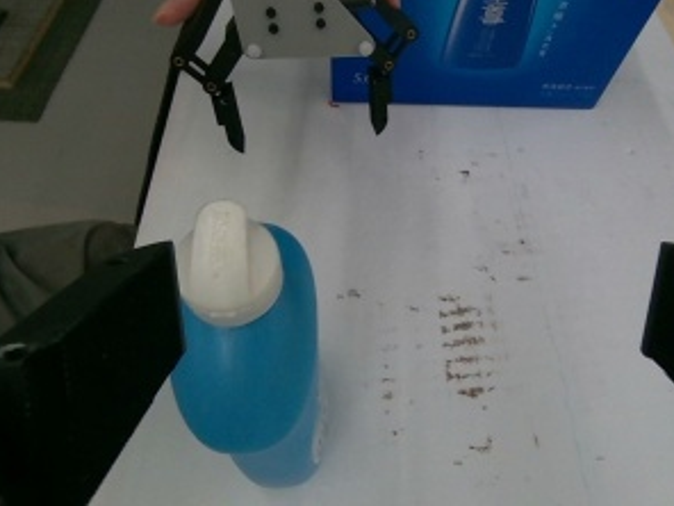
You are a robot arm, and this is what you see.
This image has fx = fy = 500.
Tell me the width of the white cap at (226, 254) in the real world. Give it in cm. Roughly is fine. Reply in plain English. Measured across, the white cap at (226, 254) comes to 3 centimeters.
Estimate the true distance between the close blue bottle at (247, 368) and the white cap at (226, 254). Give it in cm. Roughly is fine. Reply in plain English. The vector from the close blue bottle at (247, 368) to the white cap at (226, 254) has a length of 4 centimeters.
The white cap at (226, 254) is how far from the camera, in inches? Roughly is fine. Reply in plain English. Along the camera's viewing axis, the white cap at (226, 254) is 6 inches out.
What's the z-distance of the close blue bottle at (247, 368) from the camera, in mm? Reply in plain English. Seen from the camera, the close blue bottle at (247, 368) lies at a depth of 158 millimeters.
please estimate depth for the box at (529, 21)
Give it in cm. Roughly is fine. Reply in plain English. The camera sees the box at (529, 21) at a depth of 38 centimeters.
